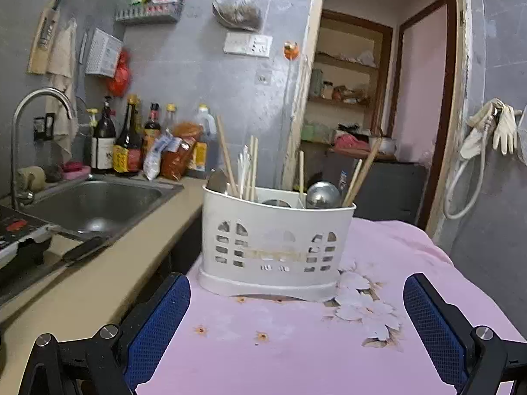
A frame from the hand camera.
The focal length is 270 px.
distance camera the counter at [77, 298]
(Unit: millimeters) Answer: 208 mm
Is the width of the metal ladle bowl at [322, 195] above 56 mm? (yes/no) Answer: no
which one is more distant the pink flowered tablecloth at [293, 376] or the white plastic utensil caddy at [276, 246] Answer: the white plastic utensil caddy
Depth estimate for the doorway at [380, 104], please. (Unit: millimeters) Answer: 2086 mm
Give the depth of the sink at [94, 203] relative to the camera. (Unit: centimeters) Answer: 64.2 cm
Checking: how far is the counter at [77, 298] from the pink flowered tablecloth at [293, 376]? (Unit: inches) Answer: 9.7 in
